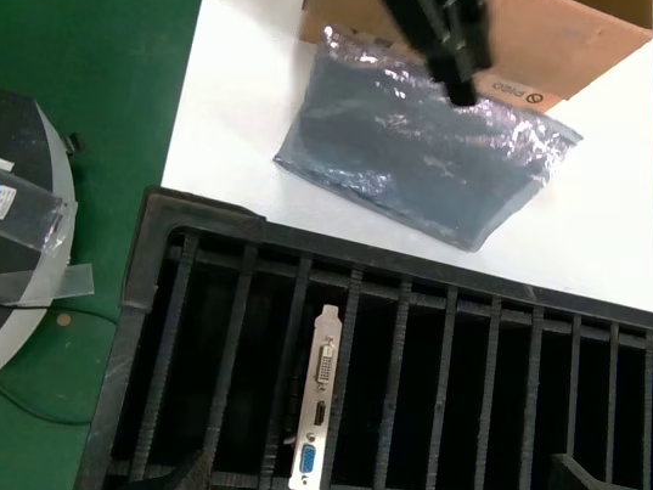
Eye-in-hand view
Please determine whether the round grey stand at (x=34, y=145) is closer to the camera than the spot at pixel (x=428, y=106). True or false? false
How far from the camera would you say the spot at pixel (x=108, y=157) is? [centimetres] 109.8
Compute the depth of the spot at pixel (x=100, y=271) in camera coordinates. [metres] 1.047
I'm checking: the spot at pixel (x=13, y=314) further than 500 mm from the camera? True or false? true
